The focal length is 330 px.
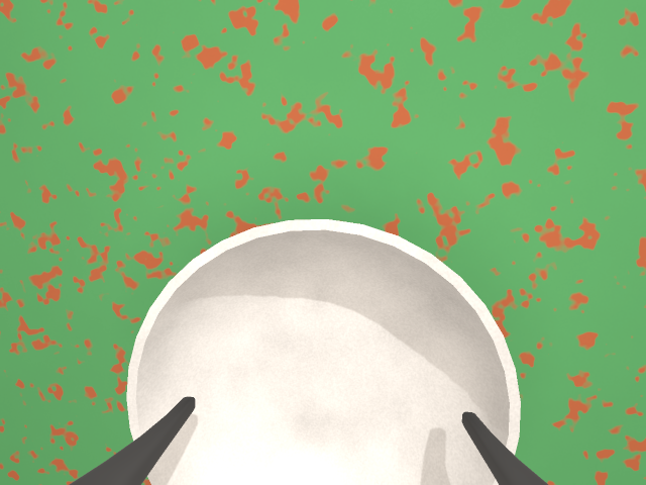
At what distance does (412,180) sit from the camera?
0.385 ft

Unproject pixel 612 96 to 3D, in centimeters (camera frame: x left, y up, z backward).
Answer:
(-9.6, 4.8, -11.0)

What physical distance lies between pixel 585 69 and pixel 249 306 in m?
0.140

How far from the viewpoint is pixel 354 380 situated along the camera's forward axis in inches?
4.88

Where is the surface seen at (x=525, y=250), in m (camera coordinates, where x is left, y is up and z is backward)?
(-0.072, -0.003, -0.118)

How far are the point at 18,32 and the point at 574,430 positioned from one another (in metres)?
0.255

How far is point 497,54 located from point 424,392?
12.0 cm

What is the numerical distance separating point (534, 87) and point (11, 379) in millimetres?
232

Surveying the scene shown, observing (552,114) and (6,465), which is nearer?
(552,114)

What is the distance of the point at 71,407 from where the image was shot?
0.139 m

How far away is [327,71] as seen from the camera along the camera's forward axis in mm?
115

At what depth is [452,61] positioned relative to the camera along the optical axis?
4.40 inches

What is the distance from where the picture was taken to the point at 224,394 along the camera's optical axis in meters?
0.125

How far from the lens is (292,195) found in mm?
121

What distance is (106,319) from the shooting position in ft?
0.435

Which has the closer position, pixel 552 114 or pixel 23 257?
pixel 552 114

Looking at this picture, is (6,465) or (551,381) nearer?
(551,381)

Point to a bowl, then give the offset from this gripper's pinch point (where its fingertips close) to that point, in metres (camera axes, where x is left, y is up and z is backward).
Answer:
(322, 364), offset (0.001, 0.005, -0.024)
